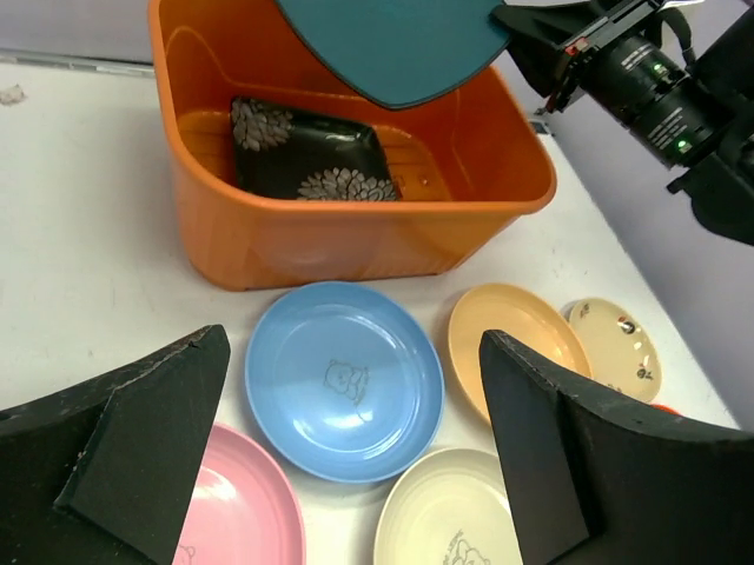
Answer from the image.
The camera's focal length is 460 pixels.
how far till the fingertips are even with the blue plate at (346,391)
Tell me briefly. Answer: Still 12.6 centimetres.
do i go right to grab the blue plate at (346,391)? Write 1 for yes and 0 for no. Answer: 0
